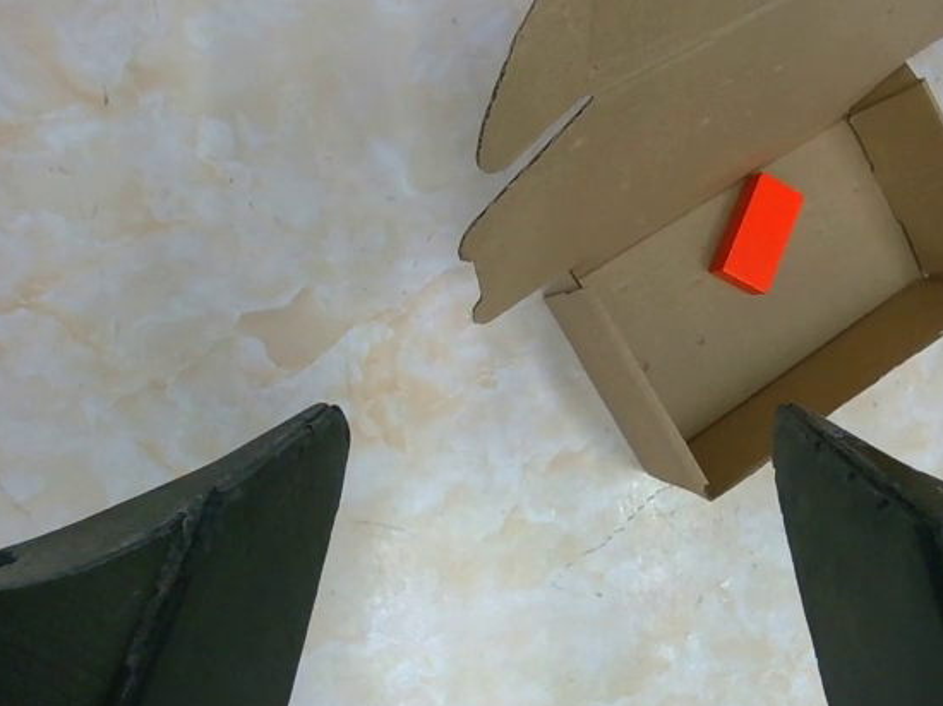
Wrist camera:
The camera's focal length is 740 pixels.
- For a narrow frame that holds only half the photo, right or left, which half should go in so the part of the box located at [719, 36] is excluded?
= left
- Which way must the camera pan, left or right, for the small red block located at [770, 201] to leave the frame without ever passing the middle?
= left
